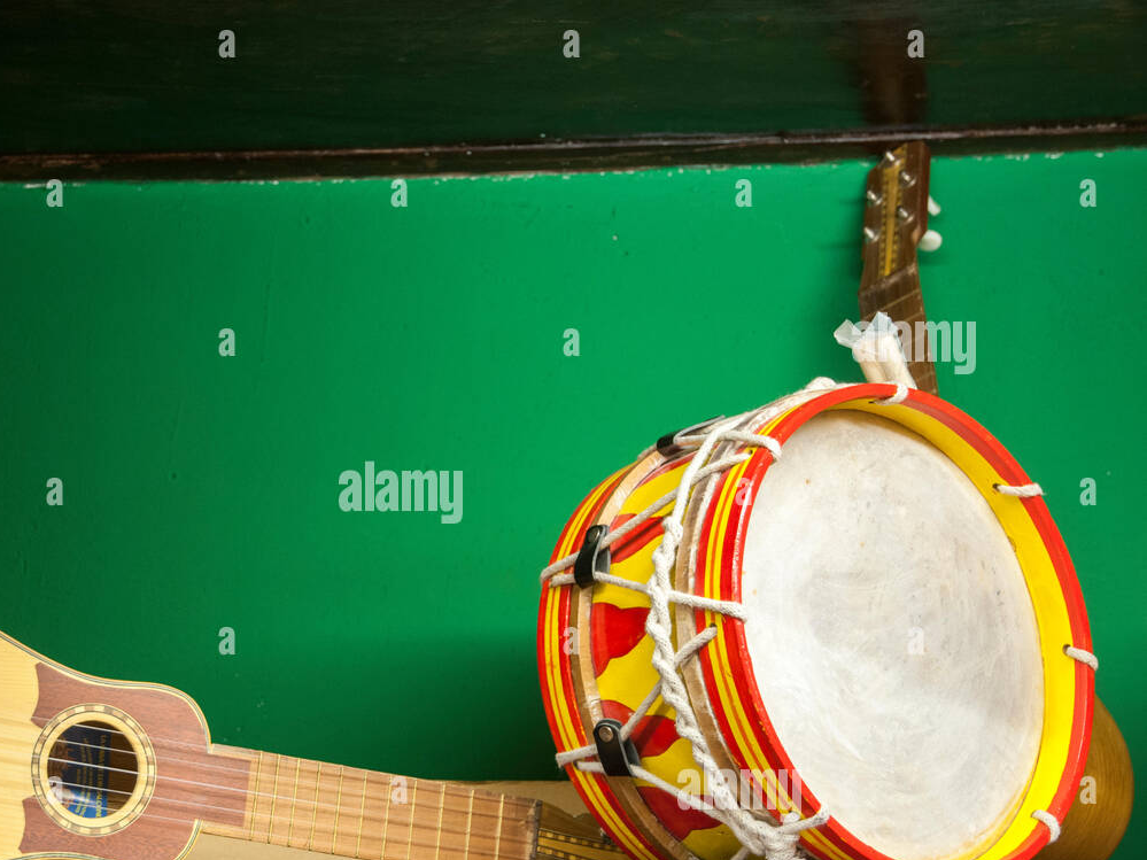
Operator: the depth at the ukulele at pixel (32, 765), in millimetres? Number only.
Robot: 1031
Operator: How long is the white drumhead skin at pixel (891, 640) in actual size, in millimetres? Number only.
Robot: 244
Operator: What distance separates the white drumhead skin at pixel (891, 640) from the camera, in millimetres? Number only.
Robot: 1029
